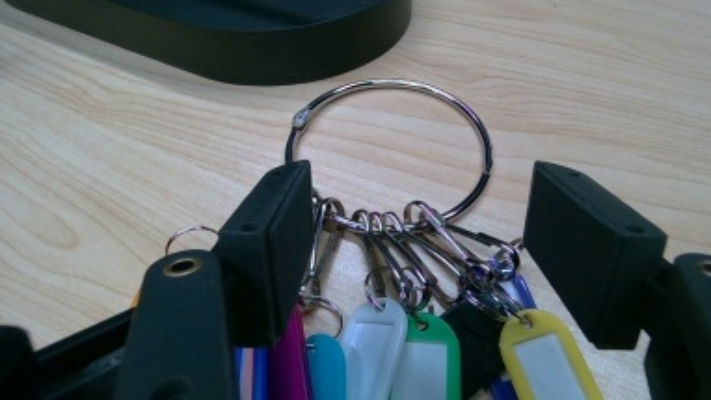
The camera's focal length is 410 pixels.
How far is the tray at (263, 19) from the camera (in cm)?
23.6
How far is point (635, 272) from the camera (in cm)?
6.8
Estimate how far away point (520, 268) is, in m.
0.136
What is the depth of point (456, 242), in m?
0.134
